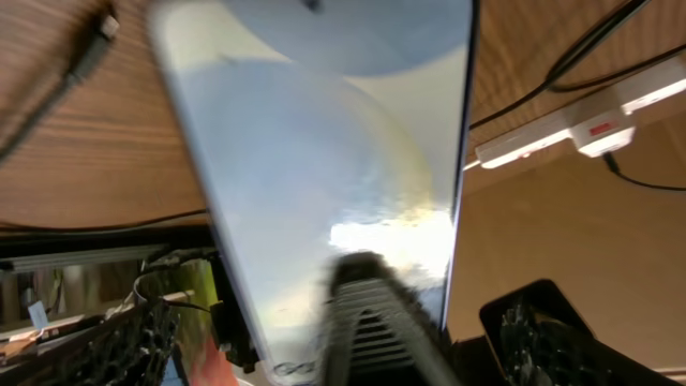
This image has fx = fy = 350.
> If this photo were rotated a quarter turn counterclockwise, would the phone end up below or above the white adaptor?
below
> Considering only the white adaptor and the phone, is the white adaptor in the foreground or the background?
the background
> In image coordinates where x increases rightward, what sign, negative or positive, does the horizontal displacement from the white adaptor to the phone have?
negative
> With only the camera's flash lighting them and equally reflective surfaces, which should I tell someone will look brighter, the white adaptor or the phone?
the phone
